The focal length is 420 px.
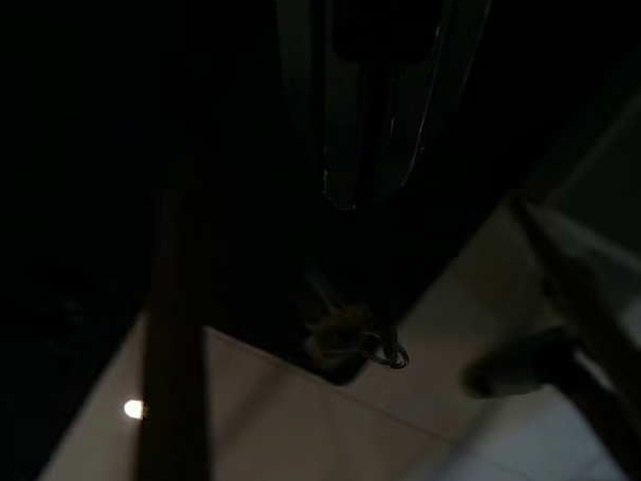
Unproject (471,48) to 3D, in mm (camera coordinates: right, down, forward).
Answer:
(24, -31, 68)

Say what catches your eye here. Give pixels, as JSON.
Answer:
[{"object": "metal ring", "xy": [403, 356]}]

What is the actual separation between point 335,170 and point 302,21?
0.104 feet

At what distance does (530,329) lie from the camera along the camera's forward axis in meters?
0.944

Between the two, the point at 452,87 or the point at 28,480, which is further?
the point at 28,480

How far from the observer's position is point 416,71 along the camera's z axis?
68 millimetres

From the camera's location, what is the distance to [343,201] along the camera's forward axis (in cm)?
10.1

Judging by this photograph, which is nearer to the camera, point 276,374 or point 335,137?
point 335,137

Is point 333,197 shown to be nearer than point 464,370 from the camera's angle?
Yes

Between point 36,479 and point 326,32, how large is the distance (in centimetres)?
123.9

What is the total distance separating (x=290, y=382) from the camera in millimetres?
913

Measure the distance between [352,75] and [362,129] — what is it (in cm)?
1.2

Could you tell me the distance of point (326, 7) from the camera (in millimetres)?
62

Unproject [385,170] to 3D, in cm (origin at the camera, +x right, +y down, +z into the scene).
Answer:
(1.4, -1.5, 8.9)

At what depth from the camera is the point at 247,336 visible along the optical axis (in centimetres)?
84.9

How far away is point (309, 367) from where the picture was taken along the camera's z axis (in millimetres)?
901

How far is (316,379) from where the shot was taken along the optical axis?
92.0cm
